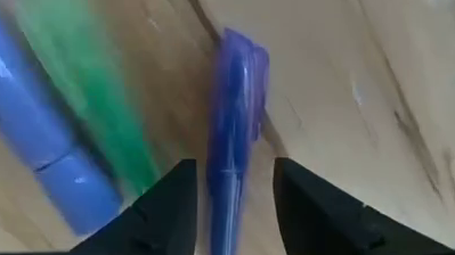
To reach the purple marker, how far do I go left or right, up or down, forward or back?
Left: 0.3 cm, up: 0.9 cm and back: 0.3 cm.
